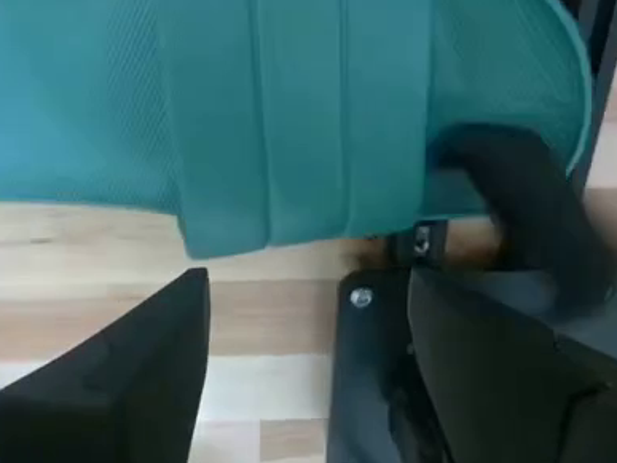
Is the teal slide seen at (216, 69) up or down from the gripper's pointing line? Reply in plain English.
The gripper should go up.

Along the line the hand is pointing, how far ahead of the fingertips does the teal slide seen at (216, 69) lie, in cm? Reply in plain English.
The teal slide seen at (216, 69): 4.7 cm.

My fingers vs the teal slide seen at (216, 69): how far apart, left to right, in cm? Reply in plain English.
I'd say 2.3 cm left.

